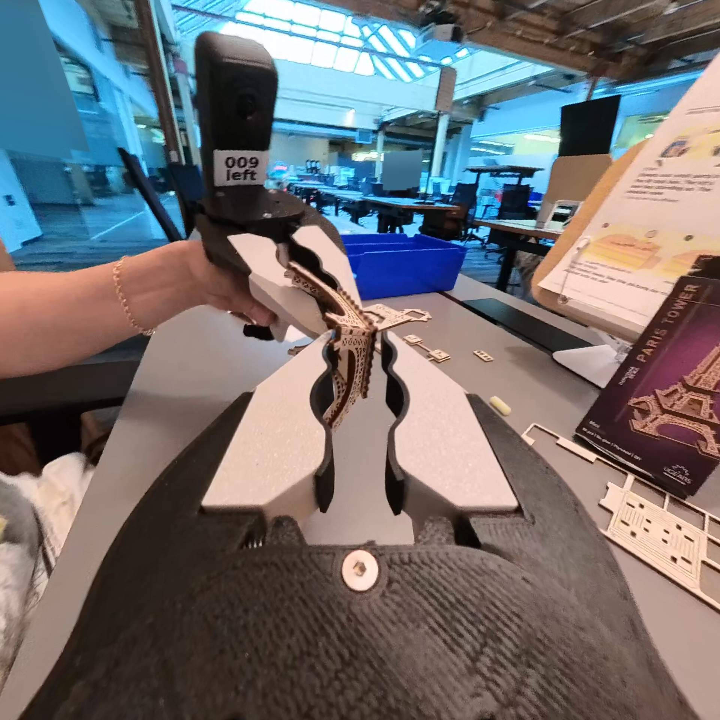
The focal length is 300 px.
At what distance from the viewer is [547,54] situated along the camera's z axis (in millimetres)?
4950

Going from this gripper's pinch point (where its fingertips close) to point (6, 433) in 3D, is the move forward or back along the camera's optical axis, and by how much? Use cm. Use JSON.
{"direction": "forward", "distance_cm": 54.3}

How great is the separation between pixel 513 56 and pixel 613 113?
5.316m

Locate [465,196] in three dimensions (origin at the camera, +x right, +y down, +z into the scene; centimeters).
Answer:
(135.6, -210.2, 387.9)

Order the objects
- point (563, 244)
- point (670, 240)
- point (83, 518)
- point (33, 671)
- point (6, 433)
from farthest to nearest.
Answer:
1. point (6, 433)
2. point (563, 244)
3. point (670, 240)
4. point (83, 518)
5. point (33, 671)

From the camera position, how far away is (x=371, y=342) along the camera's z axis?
144 millimetres

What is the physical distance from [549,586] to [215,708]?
52 millimetres

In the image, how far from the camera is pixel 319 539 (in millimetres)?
215

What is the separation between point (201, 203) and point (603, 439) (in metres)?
0.407

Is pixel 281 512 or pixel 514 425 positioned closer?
pixel 281 512

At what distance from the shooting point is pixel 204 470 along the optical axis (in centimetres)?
7.0

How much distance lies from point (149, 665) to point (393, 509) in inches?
7.80

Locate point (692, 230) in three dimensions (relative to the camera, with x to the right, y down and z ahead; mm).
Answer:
(349, -137, 318)

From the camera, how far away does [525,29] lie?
15.306 feet

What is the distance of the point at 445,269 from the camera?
0.699m

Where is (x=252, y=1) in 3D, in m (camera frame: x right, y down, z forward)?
(-1.571, -5.240, 4.418)

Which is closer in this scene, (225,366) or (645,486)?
(645,486)

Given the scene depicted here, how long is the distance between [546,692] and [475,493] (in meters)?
0.030

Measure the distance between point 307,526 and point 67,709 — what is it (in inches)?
7.89

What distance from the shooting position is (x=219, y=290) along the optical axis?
245 mm

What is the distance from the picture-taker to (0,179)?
11.031 feet

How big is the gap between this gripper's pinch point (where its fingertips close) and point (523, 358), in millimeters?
406

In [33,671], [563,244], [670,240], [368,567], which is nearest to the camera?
[368,567]

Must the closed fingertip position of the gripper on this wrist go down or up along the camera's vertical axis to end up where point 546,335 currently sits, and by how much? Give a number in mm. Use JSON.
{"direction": "up", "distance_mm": 30}

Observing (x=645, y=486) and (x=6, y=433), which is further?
(x=6, y=433)

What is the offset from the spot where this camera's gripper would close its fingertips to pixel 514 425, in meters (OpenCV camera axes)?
(0.170, 0.086, 0.180)

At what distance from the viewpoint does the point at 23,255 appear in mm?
3319
